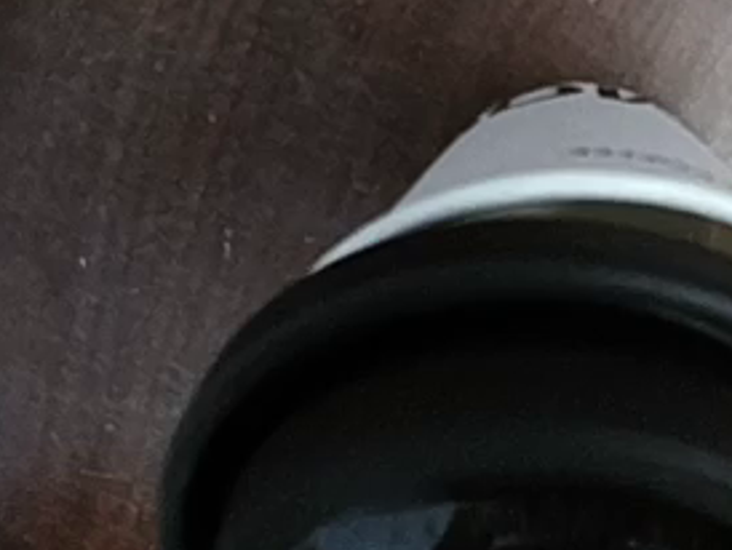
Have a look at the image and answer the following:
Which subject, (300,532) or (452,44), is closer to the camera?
(300,532)

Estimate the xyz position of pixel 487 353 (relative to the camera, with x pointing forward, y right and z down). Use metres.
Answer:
(0.082, 0.011, 0.007)

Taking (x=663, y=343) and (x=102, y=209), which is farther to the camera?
(x=102, y=209)

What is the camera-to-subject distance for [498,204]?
0.089m

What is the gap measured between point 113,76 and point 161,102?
0.014m

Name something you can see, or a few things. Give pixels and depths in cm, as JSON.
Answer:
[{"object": "black lid", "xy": [532, 473], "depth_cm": 7.5}]

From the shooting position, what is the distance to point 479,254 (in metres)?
0.084

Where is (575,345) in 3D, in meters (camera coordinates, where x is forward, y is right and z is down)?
(0.081, 0.019, 0.007)

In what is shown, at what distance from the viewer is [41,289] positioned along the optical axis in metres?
0.244

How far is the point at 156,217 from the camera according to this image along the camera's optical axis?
0.741 feet

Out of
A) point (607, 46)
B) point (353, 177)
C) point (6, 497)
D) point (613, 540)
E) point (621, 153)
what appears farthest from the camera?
point (6, 497)

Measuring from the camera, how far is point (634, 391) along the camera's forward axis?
0.251 feet

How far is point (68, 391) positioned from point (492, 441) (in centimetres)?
20.8

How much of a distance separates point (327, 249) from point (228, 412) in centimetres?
12.7

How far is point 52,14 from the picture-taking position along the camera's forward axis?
0.688 ft

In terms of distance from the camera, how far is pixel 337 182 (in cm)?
21.1

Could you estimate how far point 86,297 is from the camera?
9.50 inches

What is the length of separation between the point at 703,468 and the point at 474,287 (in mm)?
27
